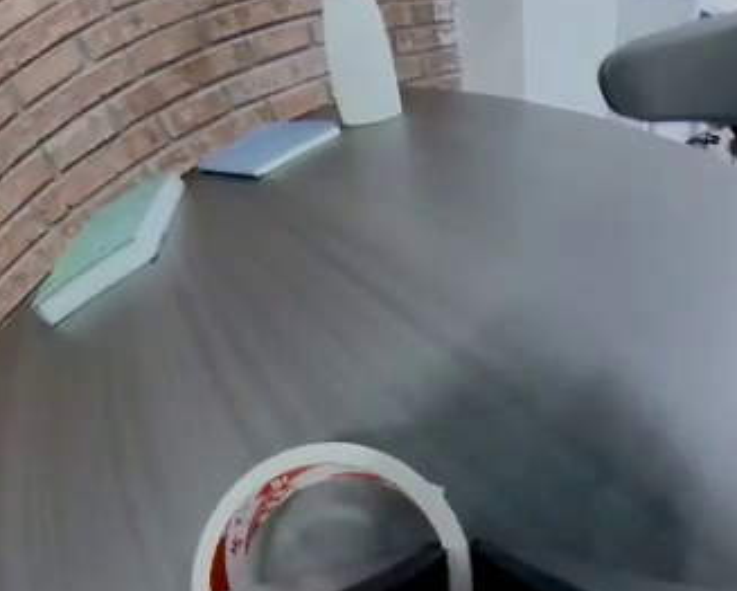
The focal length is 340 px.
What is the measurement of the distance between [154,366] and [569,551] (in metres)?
0.27

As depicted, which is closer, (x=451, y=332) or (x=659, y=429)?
(x=659, y=429)

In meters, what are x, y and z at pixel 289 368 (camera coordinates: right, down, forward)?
(-0.045, 0.039, 0.190)

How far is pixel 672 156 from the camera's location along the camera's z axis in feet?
0.94

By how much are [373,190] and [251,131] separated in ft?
1.40

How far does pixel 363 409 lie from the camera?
0.510 ft

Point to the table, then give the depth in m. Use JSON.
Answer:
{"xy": [632, 303], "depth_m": 0.155}

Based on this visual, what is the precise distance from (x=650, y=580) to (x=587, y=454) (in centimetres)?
5.5

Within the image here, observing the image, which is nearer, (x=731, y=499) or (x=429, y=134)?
(x=731, y=499)

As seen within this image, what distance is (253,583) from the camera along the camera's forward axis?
111 mm

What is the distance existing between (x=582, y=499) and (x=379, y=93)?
0.56 m

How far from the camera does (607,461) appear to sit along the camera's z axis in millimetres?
101

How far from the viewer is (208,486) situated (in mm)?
149

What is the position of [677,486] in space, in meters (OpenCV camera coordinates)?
(0.118, 0.069, 0.082)

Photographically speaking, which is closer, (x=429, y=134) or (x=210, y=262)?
(x=210, y=262)

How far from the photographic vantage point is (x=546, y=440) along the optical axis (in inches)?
4.57

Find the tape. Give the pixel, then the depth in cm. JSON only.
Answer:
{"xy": [327, 459], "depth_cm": 11.6}

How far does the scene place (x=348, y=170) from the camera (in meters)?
0.39

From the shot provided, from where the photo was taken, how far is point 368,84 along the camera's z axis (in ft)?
1.62
